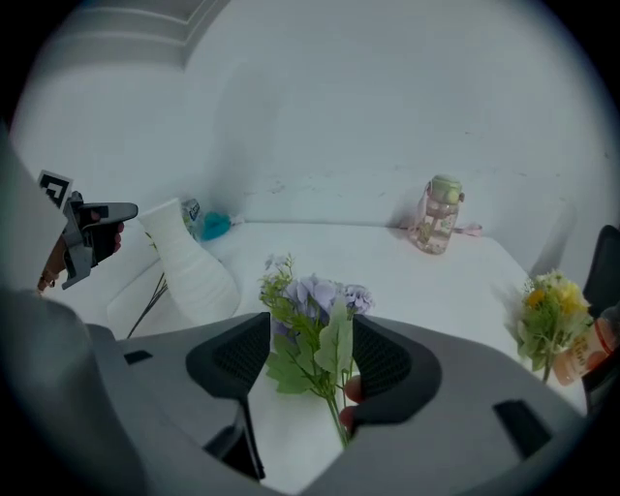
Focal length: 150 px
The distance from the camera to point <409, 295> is 9.2 in.
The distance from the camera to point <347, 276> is 11.7 in.
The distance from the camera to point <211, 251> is 17.3 in.
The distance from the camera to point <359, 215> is 18.1 in.
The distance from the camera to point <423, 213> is 11.1 in.
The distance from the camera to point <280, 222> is 22.2 in.
